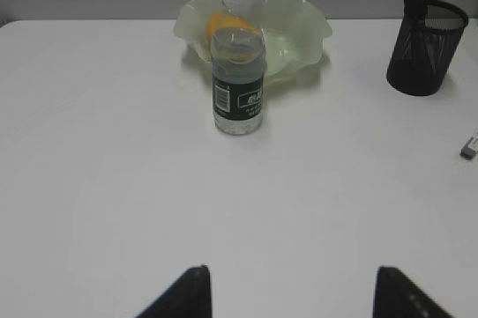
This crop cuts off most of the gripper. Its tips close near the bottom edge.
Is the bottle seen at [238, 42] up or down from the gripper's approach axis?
Up.

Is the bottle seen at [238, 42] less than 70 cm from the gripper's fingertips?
Yes.

